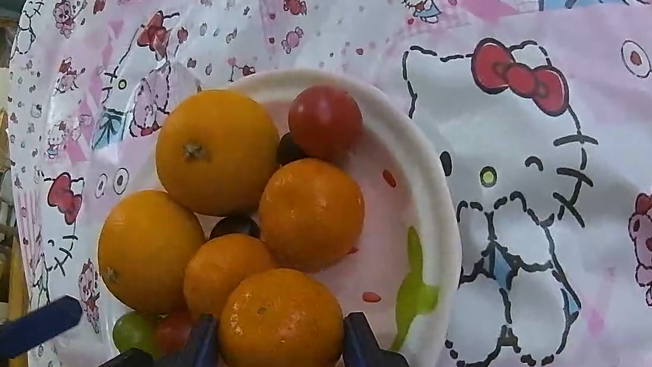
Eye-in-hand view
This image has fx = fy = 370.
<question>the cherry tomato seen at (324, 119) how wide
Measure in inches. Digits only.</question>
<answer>1.2</answer>
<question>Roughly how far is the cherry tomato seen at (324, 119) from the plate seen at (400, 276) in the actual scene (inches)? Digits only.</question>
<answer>2.6</answer>
